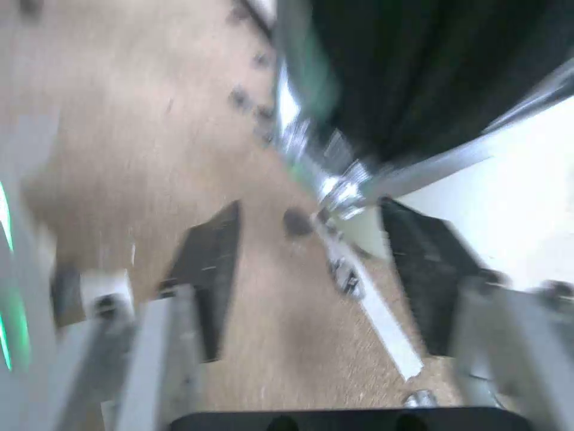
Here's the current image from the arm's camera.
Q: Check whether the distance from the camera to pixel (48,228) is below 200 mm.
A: no
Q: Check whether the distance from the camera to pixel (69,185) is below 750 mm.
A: yes
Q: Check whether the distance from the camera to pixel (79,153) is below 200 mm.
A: no
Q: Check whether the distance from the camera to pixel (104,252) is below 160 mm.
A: no
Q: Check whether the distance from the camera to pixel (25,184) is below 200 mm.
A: no
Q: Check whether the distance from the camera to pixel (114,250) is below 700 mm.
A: yes
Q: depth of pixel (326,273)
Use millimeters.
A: 515 mm
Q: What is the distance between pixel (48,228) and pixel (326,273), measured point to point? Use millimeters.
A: 415 mm
